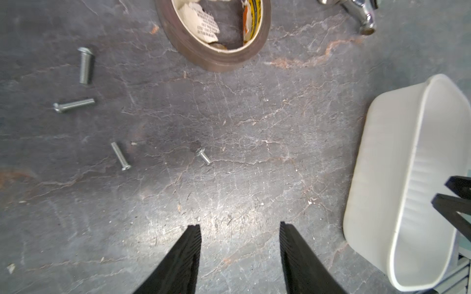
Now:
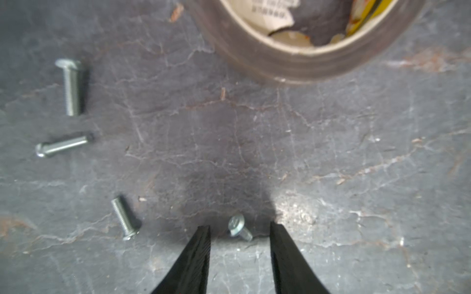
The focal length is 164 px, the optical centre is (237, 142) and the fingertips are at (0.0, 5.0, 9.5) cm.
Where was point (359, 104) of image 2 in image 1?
[255, 82]
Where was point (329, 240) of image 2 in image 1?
[254, 159]
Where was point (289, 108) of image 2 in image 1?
[221, 83]
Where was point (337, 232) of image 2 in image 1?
[257, 154]
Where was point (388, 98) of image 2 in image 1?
[268, 79]
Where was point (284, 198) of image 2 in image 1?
[226, 135]
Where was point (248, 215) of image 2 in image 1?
[206, 148]
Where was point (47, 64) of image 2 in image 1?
[62, 50]
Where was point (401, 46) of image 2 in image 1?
[268, 55]
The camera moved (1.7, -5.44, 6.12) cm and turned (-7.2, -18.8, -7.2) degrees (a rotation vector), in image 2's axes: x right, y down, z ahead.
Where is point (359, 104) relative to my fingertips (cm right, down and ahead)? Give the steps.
Same point in image 1: (255, 82)
Lens distortion: small, but non-square pixels can throw off triangulation
Estimated depth ≈ 8.5 cm
Right of the camera ≈ 6.3 cm
Down from the camera ≈ -1.8 cm
From the fingertips = (right, down, depth) - fingertips = (6.3, -1.8, 8.5) - (0.0, 5.0, 9.5) = (6.3, -6.8, -1.0) cm
Is that point where the fingertips would close? no
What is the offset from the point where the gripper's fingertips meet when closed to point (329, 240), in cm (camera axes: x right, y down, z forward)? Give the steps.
Same point in image 1: (254, 159)
Lens distortion: small
Without the rotation = (254, 159) rotated by (7.2, 18.8, 7.2) degrees = (311, 145)
Disparity in y = 145 - 240 = -95 px
Pixels from centre = 145 - 142 = 3 px
Depth = (focal length × move down - pixels from centre × move ahead) / disparity = (164 × (-5.44) - 3 × 6.12) / (-95) = (-892.16 - 18.36) / (-95) = -910.52 / (-95) = 9.6 cm
Right of the camera ≈ 5.4 cm
Down from the camera ≈ 5.4 cm
From the fingertips = (right, down, depth) - fingertips = (5.4, 5.4, 9.6) - (0.0, 5.0, 9.5) = (5.4, 0.4, 0.1) cm
Is that point where the fingertips would close? no
